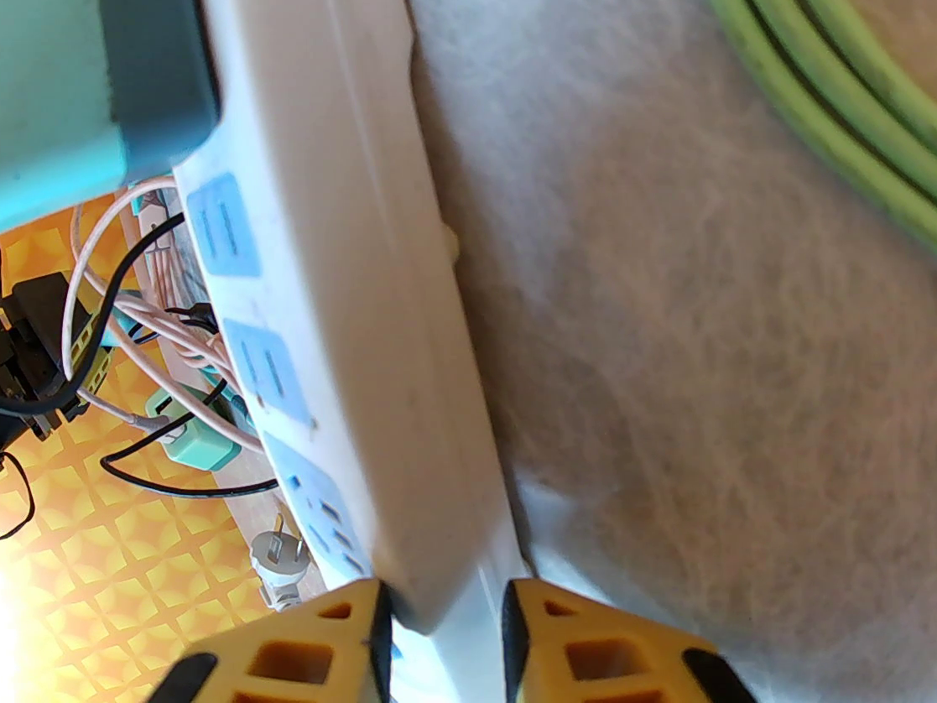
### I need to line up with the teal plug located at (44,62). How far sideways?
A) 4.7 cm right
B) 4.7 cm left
B) 4.7 cm left

